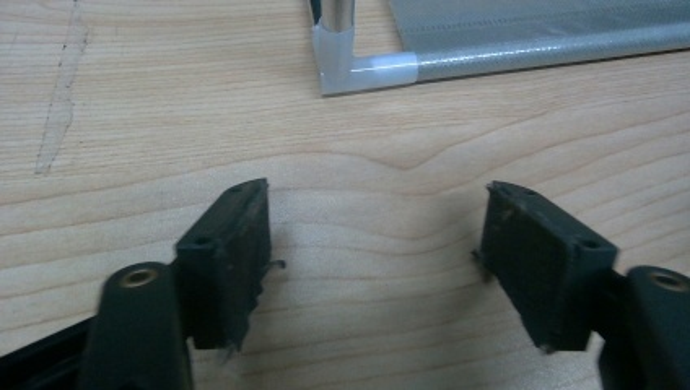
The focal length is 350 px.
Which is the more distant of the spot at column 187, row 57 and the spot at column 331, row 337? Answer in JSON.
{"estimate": "spot at column 187, row 57"}
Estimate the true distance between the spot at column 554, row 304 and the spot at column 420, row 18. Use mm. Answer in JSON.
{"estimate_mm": 127}
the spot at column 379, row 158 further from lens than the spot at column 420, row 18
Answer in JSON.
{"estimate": false}
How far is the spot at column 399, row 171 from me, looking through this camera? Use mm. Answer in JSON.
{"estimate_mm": 117}
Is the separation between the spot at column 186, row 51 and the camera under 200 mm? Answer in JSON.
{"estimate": true}
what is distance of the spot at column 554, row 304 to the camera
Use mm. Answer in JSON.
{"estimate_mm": 67}
